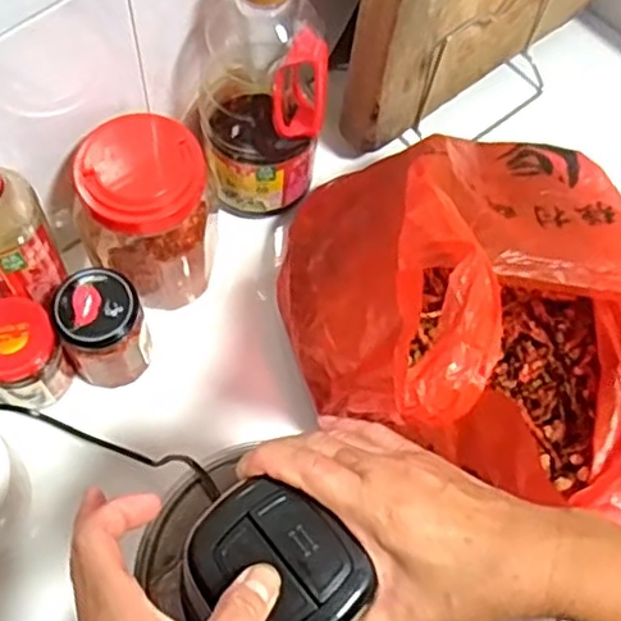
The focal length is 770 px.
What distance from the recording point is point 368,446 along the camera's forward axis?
0.402 m

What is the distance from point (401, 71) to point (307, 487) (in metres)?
0.403

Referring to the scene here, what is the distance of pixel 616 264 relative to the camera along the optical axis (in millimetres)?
530

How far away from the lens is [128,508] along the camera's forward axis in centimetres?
35.8

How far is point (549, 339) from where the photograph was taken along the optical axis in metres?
0.658

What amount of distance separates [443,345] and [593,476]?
0.833 ft

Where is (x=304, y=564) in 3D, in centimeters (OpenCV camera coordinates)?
(-0.3, 11.5, 35.3)

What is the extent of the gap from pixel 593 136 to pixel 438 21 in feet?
1.296

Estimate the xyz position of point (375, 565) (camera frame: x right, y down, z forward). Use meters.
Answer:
(0.029, 0.116, 0.357)

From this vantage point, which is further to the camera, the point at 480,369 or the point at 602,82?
the point at 602,82

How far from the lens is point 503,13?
69.8cm

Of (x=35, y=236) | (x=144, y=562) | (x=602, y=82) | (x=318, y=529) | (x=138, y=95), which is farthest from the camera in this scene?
(x=602, y=82)

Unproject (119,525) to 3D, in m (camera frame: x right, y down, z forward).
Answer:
(-0.088, 0.099, 0.351)

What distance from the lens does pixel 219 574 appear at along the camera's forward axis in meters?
0.351

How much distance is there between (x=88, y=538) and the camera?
336 millimetres

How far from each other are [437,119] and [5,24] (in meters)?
0.525

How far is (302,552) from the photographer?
1.163 ft

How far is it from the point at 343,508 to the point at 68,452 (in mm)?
330

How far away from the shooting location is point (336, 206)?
65.0cm

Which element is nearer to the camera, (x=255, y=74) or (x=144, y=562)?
(x=144, y=562)

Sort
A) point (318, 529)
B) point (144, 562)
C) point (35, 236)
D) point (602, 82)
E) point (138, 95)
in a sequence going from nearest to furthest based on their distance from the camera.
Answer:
point (318, 529), point (144, 562), point (35, 236), point (138, 95), point (602, 82)

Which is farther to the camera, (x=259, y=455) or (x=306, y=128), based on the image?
(x=306, y=128)

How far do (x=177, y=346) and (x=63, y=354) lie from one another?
101 mm
